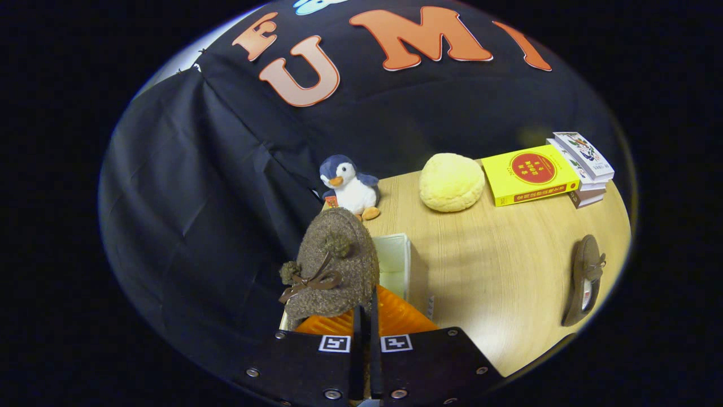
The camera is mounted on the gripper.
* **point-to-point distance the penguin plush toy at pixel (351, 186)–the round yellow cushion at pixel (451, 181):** 26.0 cm.
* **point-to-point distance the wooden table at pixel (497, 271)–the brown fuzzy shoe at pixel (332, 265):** 34.4 cm.
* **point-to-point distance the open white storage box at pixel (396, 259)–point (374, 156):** 52.2 cm.
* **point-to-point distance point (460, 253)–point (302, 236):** 77.7 cm.
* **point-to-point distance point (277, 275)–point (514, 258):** 92.3 cm.
